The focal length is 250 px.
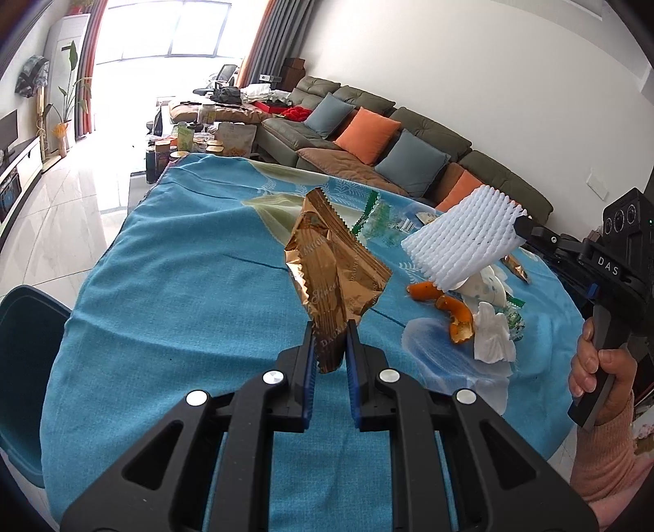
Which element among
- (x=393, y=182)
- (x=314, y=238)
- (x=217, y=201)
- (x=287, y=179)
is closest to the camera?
(x=314, y=238)

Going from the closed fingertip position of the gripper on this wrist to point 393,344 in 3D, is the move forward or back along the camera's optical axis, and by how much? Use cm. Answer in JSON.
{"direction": "forward", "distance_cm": 5.9}

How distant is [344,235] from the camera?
0.142m

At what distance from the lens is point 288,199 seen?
29.3 centimetres

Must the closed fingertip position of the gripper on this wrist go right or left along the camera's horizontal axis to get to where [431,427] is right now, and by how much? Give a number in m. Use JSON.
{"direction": "right", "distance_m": 0.027}

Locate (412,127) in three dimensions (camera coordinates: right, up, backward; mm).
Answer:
(588, 980, -1553)

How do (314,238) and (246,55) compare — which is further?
(246,55)

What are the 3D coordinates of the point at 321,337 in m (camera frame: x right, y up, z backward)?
(-0.004, -0.033, -0.109)

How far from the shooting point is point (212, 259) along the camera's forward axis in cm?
18.4

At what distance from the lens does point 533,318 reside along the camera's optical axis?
308 mm

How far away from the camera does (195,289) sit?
0.160m

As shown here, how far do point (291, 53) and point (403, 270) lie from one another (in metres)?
3.702

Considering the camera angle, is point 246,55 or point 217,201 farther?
point 246,55

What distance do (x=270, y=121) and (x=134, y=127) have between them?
1944mm

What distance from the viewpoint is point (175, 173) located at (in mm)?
261

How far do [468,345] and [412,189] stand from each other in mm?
1390

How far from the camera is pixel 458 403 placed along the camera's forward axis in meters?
0.061

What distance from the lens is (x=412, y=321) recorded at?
0.221m

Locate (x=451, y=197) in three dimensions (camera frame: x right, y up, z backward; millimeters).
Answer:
(689, 381, -1283)

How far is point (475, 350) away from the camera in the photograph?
21.2 cm

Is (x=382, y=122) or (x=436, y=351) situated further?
(x=382, y=122)

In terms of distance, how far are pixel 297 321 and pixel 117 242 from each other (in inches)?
7.16

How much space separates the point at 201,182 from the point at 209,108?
1.471 meters

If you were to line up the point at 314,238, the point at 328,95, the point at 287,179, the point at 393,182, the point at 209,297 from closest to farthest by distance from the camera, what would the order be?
the point at 314,238
the point at 209,297
the point at 287,179
the point at 393,182
the point at 328,95

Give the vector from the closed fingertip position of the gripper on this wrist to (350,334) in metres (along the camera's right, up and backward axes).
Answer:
(0.009, 0.004, 0.024)

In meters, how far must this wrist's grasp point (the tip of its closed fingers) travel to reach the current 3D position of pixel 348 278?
0.029

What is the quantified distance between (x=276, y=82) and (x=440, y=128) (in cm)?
227.7
